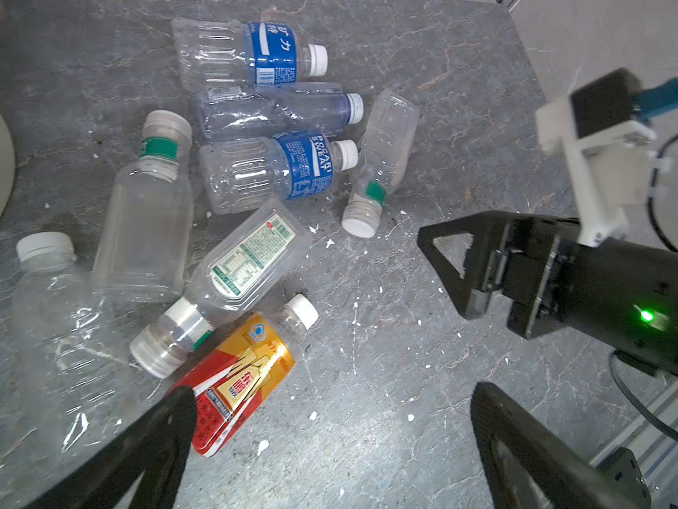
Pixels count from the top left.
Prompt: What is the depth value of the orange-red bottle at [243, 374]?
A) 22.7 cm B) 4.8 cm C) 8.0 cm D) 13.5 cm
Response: A

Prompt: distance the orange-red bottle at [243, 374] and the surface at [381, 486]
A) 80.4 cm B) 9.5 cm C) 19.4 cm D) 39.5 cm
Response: C

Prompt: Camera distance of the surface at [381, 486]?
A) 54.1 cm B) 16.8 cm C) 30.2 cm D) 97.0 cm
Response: C

